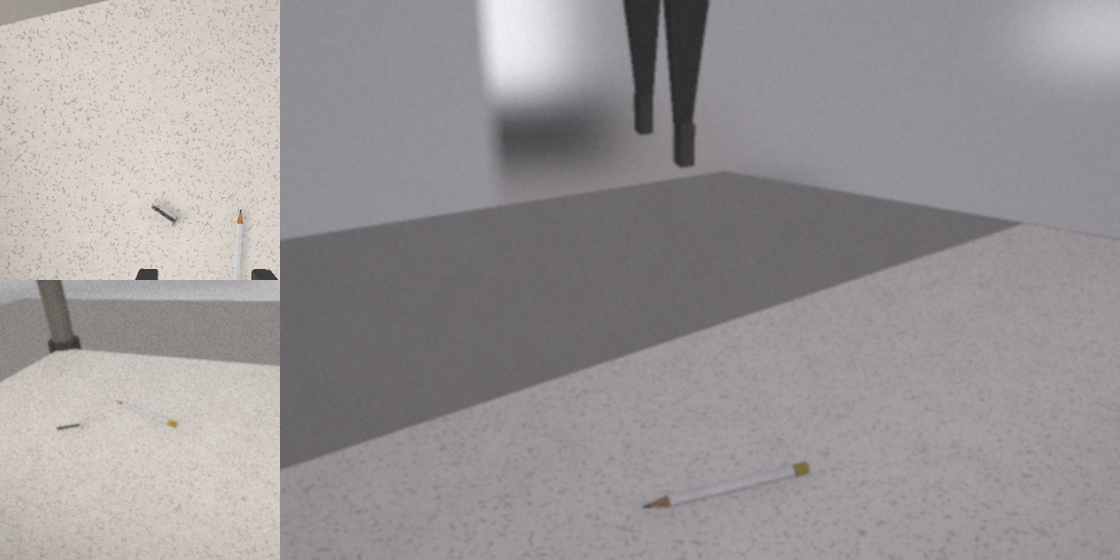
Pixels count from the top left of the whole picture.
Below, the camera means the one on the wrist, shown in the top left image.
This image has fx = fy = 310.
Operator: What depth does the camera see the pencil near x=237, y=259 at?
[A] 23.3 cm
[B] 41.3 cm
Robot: [B]
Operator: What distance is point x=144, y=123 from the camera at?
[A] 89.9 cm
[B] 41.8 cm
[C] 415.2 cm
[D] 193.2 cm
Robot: [B]
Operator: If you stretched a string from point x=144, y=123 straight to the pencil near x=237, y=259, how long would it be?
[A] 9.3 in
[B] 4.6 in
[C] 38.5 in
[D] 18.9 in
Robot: [A]
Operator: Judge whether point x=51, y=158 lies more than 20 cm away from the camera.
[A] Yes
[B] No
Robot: [A]
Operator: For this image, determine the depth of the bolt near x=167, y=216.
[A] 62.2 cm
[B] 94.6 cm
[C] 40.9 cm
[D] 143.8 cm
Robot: [C]
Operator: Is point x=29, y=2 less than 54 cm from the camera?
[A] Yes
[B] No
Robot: [B]
